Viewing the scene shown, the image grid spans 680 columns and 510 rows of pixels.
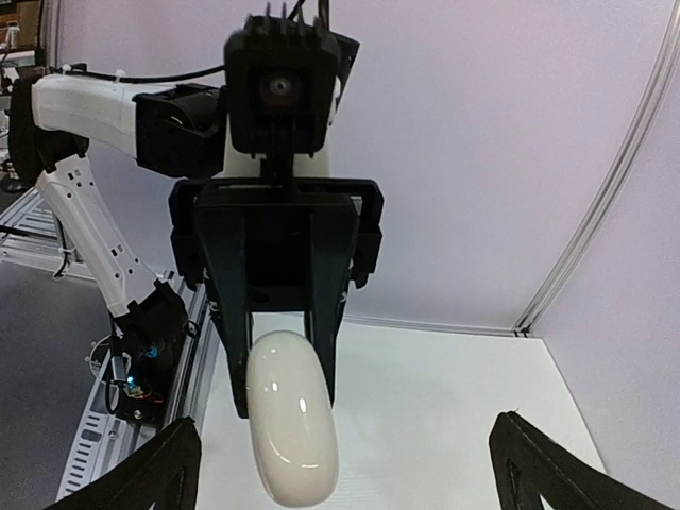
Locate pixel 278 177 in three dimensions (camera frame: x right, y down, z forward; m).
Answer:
(-0.029, -0.035, 0.162)

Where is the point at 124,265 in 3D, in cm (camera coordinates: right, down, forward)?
(-25.0, 1.3, 36.7)

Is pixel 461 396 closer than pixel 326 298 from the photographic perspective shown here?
No

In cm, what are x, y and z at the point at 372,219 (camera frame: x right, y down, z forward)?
(1.5, -1.7, 17.9)

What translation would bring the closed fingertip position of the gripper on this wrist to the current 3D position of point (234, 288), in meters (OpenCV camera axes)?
(-0.039, -0.041, 0.031)

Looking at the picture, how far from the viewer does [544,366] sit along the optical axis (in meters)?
0.68

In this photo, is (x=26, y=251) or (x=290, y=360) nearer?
(x=290, y=360)

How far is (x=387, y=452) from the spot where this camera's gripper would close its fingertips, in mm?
443

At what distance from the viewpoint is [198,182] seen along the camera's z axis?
0.16m

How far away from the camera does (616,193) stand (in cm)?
58.6

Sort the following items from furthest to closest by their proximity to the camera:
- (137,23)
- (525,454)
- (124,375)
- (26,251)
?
(26,251), (137,23), (124,375), (525,454)

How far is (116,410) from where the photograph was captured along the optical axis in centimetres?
38.9

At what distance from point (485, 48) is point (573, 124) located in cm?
22.8

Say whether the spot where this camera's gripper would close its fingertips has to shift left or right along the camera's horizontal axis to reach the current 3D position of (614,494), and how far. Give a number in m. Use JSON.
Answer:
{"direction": "right", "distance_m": 0.052}

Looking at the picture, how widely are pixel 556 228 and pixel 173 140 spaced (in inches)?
28.14

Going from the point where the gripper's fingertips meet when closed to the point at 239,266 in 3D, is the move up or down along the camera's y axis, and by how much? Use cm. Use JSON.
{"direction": "up", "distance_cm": 4.8}

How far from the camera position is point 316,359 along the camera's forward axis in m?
0.10

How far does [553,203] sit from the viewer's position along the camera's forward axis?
0.63 metres

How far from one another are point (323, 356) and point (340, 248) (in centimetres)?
4.3

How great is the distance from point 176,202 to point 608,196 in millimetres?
768

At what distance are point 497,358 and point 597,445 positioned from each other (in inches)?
11.42

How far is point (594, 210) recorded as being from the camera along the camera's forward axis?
24.75 inches

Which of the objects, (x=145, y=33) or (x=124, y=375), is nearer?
(x=124, y=375)

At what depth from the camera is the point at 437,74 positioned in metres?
0.48

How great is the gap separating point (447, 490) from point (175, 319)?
17.28 inches

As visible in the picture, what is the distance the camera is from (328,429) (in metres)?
0.09

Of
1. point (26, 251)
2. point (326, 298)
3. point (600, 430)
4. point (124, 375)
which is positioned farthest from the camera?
point (26, 251)
